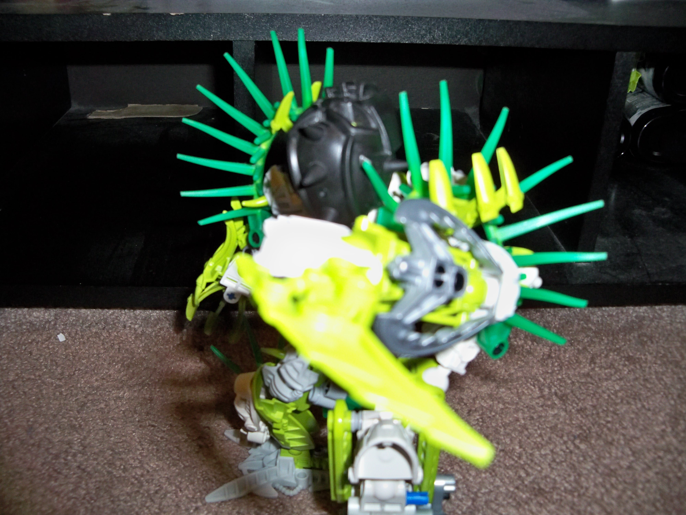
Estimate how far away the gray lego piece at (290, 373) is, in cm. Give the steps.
Edges: (268, 390), (308, 364)
True span: about 2.2 cm
Span in pixels = sqrt((308 - 268)^2 + (390 - 364)^2) = 48 px
Focal length: about 690 px
Distance = focal length * true span / span in pixels = 690 * 2.2 / 48 = 31.6 cm
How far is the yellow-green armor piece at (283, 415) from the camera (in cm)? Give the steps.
Edges: (258, 369), (325, 467)
True span: about 6.3 cm
Span in pixels = sqrt((325 - 258)^2 + (467 - 369)^2) = 119 px
Distance = focal length * true span / span in pixels = 690 * 6.3 / 119 = 36.5 cm
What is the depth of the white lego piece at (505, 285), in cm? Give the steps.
Edges: (489, 241), (501, 321)
True span: about 2.3 cm
Span in pixels = sqrt((501 - 489)^2 + (321 - 241)^2) = 81 px
Distance = focal length * true span / span in pixels = 690 * 2.3 / 81 = 19.6 cm
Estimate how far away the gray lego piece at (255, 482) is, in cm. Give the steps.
Edges: (204, 498), (295, 479)
True span: about 4.5 cm
Span in pixels = sqrt((295 - 204)^2 + (498 - 479)^2) = 93 px
Distance = focal length * true span / span in pixels = 690 * 4.5 / 93 = 33.4 cm
